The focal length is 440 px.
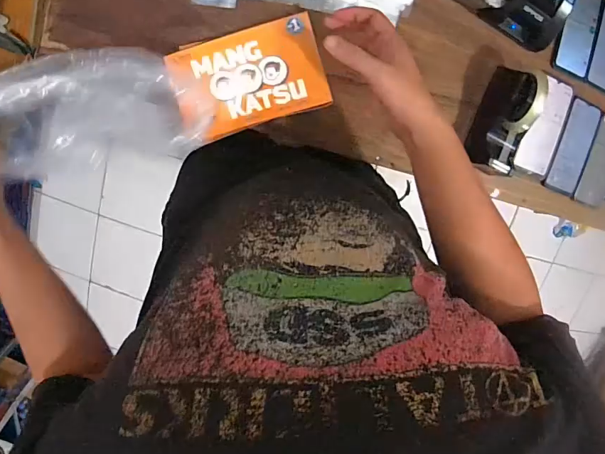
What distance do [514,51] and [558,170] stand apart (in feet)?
0.737

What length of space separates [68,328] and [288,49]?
0.388 m

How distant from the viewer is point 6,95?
0.369m

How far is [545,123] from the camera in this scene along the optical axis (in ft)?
2.079

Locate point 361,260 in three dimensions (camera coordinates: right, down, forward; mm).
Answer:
(43, 25, 315)

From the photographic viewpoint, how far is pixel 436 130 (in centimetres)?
39.2

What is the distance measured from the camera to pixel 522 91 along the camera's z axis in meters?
0.540

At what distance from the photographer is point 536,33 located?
0.538 metres

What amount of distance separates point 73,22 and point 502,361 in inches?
26.89

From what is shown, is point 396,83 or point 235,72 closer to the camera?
point 396,83

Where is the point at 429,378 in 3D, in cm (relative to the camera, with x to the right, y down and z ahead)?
(6.9, 8.5, 22.4)

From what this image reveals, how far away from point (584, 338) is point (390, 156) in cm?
210.1

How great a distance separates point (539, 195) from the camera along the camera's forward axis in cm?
68.2

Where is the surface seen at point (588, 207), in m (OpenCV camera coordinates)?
(0.536, -0.015, 0.697)

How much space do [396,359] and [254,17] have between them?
20.06 inches

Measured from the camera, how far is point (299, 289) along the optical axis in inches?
11.14

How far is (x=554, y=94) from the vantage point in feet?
2.017

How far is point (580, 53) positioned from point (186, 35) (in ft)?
2.114

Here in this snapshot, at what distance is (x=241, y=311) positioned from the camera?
0.264 m
